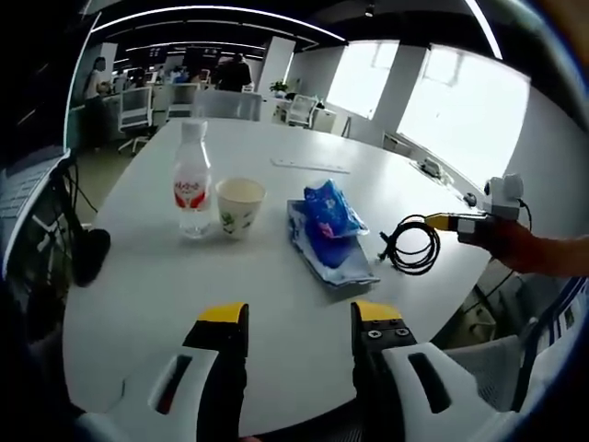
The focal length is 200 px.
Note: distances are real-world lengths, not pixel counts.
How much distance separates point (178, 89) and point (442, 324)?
3010 millimetres

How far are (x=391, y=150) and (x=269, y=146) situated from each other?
2.142 m

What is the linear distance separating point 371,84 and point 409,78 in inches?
36.84

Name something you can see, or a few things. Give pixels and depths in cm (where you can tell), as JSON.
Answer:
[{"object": "paper cup", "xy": [240, 204], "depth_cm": 25.1}, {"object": "coiled black cable", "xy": [414, 244]}, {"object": "clear bottle", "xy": [191, 189]}, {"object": "white table", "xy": [166, 285], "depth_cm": 19.8}, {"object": "flat white strip", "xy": [308, 166], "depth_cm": 62.3}]

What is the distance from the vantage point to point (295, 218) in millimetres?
364

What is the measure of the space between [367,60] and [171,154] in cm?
427.2

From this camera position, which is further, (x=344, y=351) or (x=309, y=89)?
(x=309, y=89)

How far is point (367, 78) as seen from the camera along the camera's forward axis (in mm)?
2938

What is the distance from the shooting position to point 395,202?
23.96 inches

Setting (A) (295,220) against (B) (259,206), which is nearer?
(B) (259,206)

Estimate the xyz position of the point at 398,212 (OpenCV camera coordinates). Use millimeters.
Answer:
(307, -23, 550)

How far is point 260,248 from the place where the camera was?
30.1 cm

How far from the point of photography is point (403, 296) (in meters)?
0.292

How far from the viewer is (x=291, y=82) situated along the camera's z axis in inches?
200.03

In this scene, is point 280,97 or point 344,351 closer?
point 344,351

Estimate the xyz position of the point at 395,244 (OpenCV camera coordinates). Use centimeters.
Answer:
(17.6, 4.6, 32.8)

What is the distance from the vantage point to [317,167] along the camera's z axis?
2.091ft

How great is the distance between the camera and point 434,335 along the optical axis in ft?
0.759
